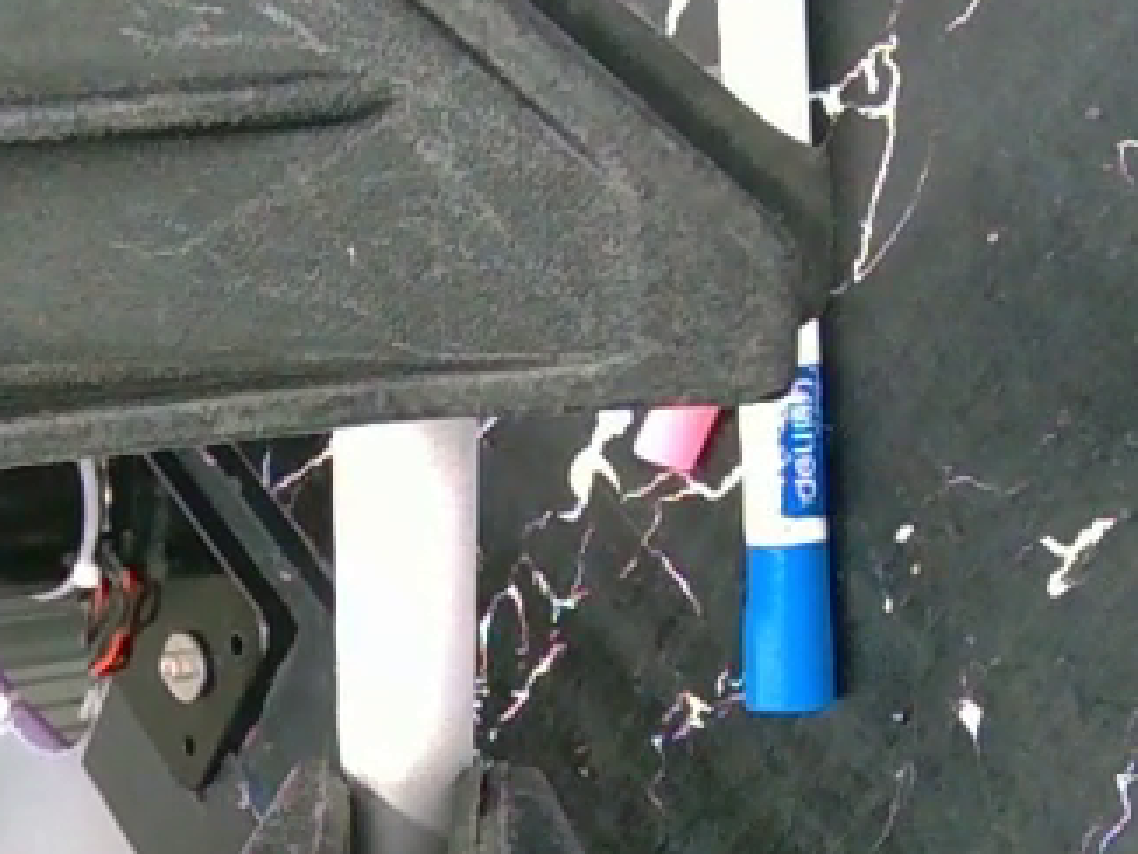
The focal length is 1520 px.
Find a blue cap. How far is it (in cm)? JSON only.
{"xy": [782, 638], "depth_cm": 27.5}
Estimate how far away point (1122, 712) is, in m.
0.247
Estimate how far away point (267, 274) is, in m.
0.114
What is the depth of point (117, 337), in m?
0.117
